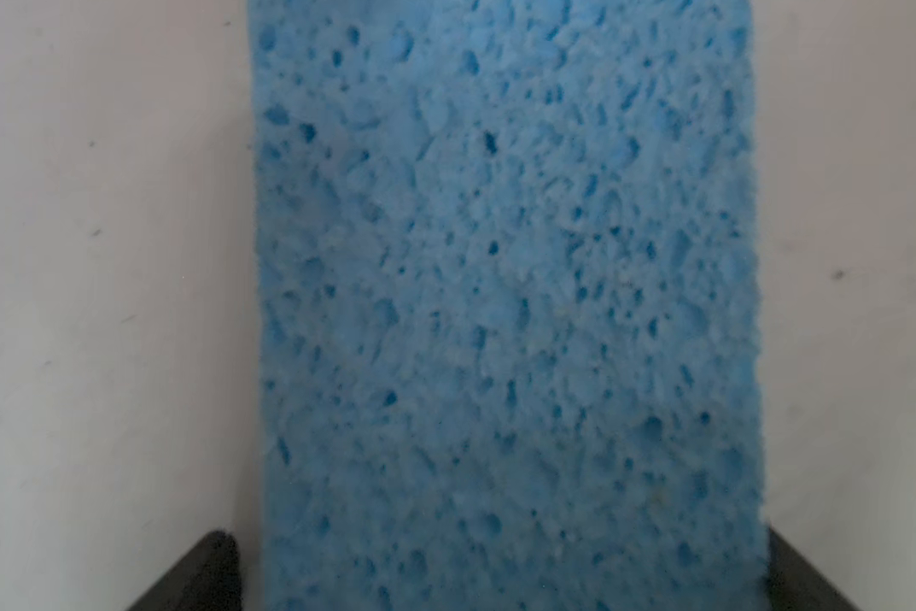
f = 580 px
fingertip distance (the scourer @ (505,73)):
7.2 centimetres
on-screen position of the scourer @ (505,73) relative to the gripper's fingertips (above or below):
above
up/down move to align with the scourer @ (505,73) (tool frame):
up by 6.9 centimetres
